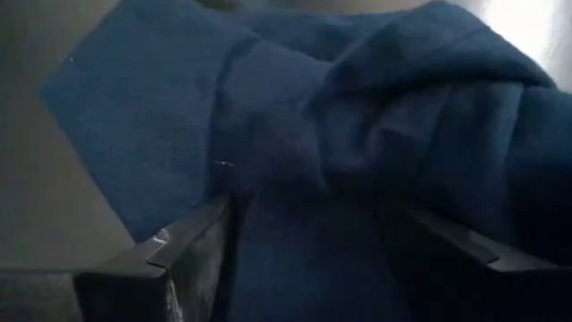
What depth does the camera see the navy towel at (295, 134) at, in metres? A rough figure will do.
Around 0.10 metres
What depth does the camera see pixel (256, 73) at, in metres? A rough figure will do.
Around 0.11 metres
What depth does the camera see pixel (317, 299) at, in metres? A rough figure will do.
Around 0.10 metres
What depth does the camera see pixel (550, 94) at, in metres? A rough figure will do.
Around 0.08 metres
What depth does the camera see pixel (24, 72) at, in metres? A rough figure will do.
Around 0.12 metres
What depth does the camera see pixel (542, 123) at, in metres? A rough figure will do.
Around 0.08 metres
